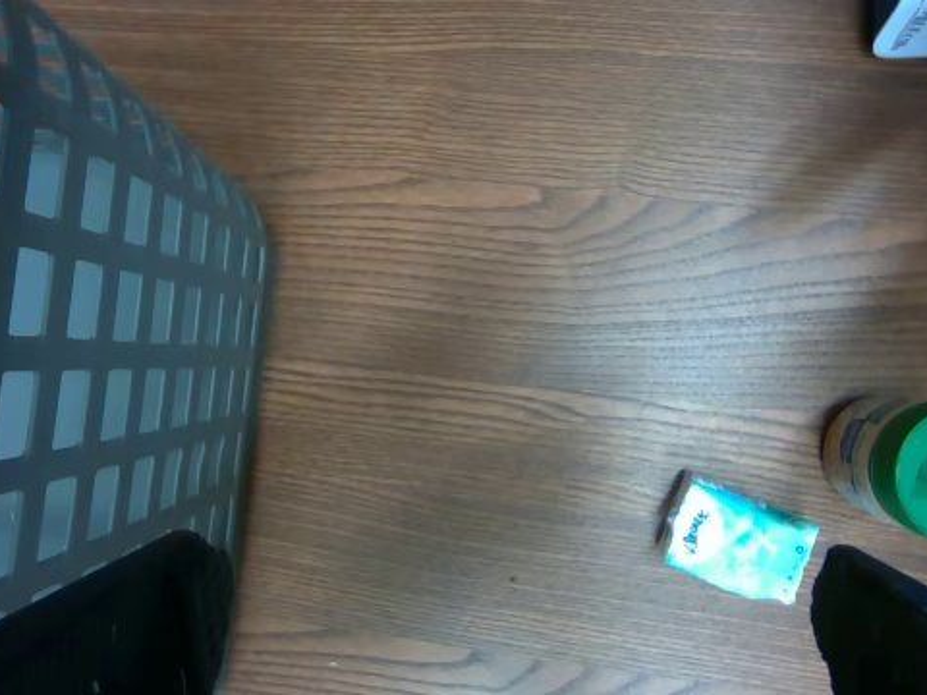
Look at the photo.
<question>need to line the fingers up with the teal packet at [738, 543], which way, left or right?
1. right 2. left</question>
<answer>1</answer>
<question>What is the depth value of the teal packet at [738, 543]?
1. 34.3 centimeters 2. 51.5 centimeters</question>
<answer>1</answer>
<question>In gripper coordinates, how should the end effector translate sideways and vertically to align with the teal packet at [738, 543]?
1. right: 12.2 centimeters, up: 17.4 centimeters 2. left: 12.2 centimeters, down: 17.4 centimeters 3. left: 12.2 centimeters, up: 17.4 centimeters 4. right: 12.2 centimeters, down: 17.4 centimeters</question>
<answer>4</answer>
